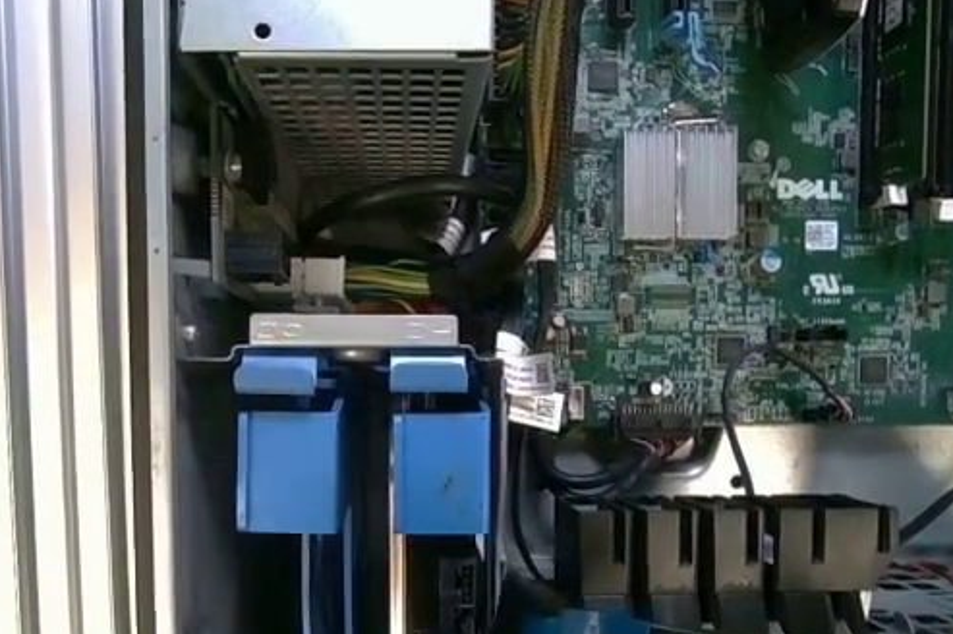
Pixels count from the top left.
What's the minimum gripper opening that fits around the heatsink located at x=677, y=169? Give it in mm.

45

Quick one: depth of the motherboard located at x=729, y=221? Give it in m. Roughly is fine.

0.29

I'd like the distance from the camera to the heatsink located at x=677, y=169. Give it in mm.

289

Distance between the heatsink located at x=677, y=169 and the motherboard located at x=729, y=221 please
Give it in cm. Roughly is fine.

3

